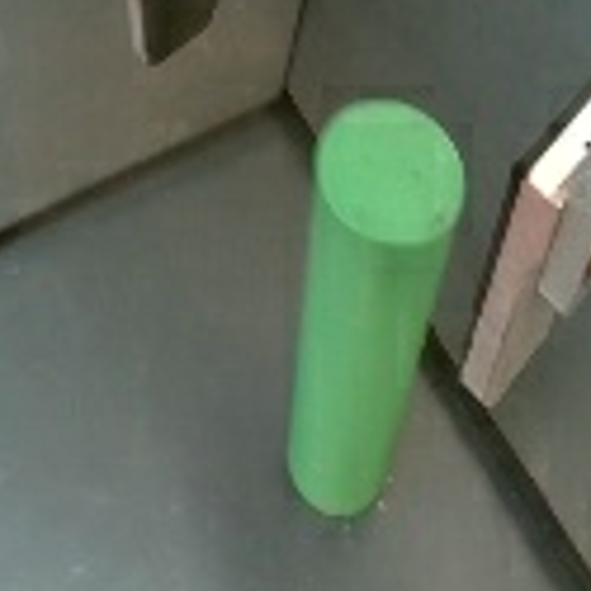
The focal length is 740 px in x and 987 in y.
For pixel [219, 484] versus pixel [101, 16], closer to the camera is pixel [219, 484].
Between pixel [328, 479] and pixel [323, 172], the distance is 8.3 cm.
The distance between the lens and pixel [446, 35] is 26.8 cm.
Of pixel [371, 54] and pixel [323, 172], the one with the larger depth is pixel [371, 54].
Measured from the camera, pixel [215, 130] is 30.7 cm away.
